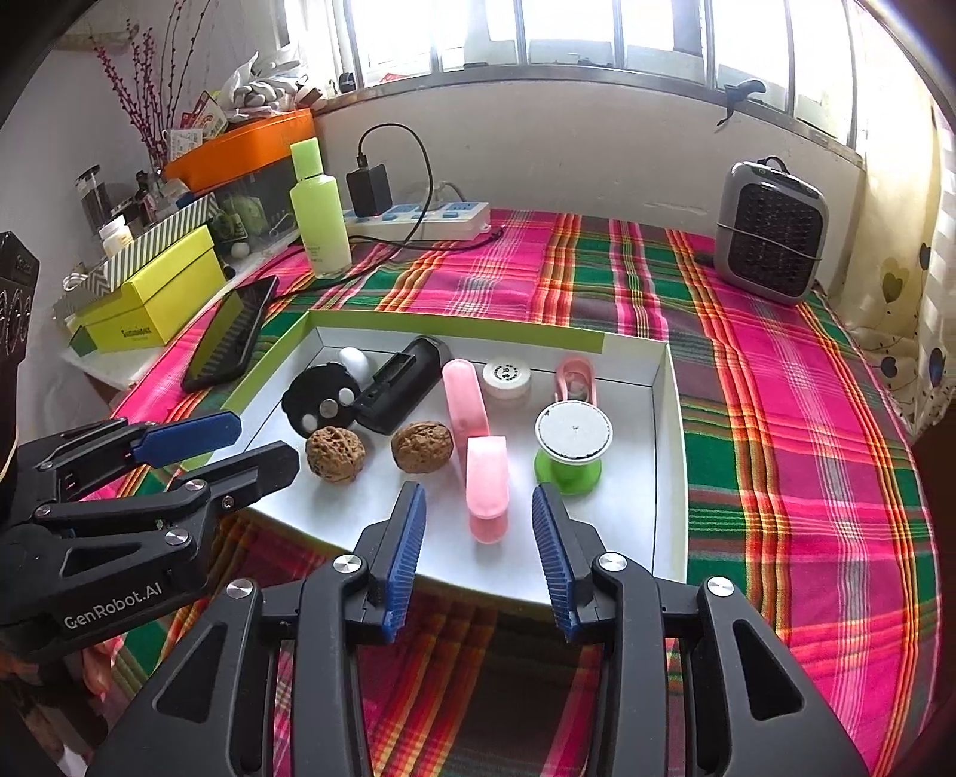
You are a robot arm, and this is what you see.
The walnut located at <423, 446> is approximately 2.9 centimetres in width.
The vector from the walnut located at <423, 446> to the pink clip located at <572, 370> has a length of 9.3 centimetres.
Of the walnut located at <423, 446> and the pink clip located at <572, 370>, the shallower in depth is the walnut.
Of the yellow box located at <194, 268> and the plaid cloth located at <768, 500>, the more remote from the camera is the yellow box.
